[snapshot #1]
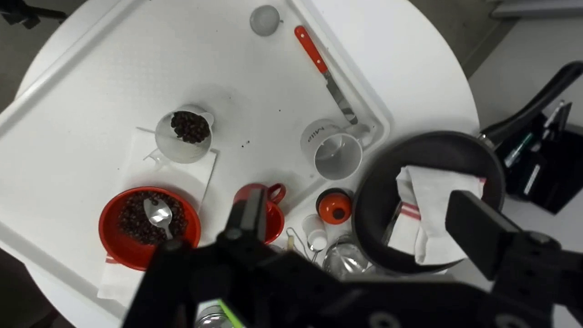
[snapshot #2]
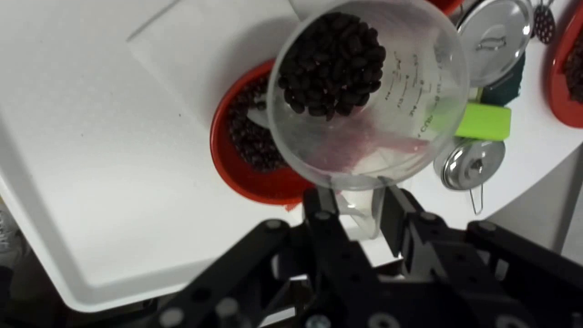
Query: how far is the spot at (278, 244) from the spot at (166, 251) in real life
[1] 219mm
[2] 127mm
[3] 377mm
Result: 3
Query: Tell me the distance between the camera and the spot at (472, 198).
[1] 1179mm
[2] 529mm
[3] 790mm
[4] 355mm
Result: 2
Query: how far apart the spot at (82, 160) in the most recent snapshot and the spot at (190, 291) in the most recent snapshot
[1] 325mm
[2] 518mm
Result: 1
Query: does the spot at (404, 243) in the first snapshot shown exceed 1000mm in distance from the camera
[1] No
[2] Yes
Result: 1
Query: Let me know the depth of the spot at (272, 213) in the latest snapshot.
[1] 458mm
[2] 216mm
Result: 1
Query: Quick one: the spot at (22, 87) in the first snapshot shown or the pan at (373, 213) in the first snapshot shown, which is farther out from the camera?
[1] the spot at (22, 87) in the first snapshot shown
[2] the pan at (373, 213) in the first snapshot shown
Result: 2
